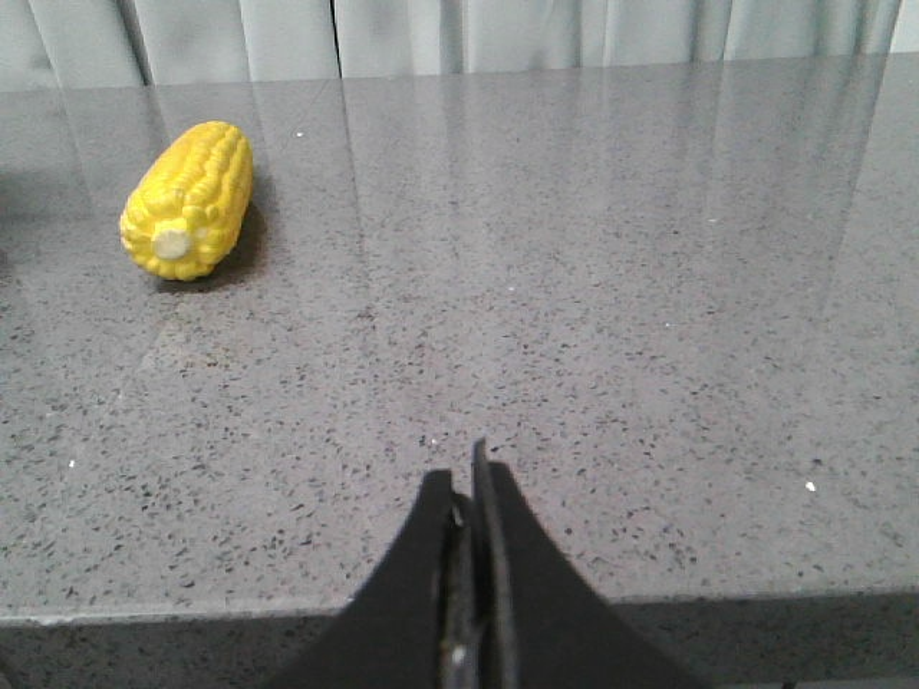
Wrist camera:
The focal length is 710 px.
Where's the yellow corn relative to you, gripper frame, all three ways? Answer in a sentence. In the end effector's own frame, reaching the yellow corn takes a move of 121 mm to the left, 12 mm up and 208 mm forward.
